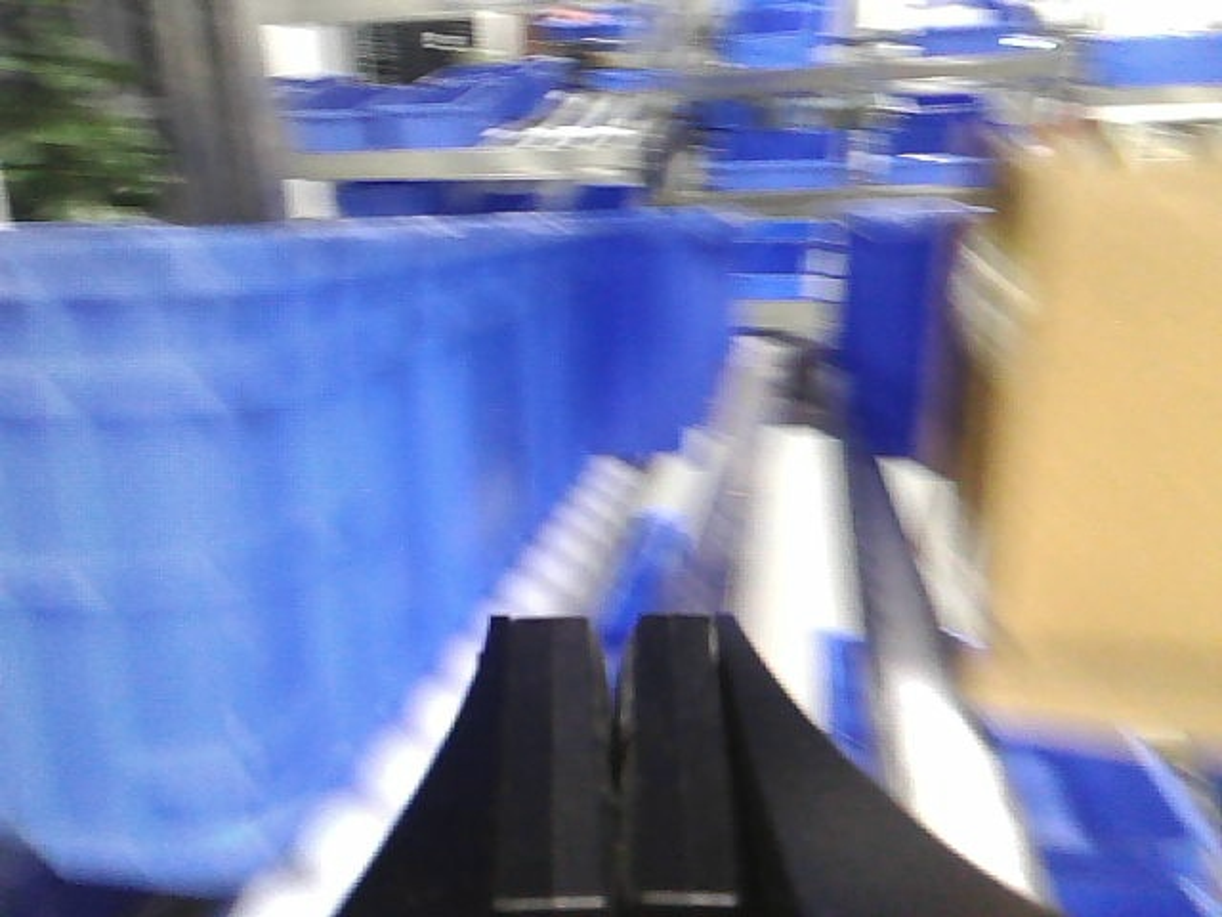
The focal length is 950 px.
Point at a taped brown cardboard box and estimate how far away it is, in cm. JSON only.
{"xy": [1093, 440], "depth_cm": 26.8}
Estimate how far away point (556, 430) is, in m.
0.53
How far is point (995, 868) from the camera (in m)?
0.30
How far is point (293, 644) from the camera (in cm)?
25.4
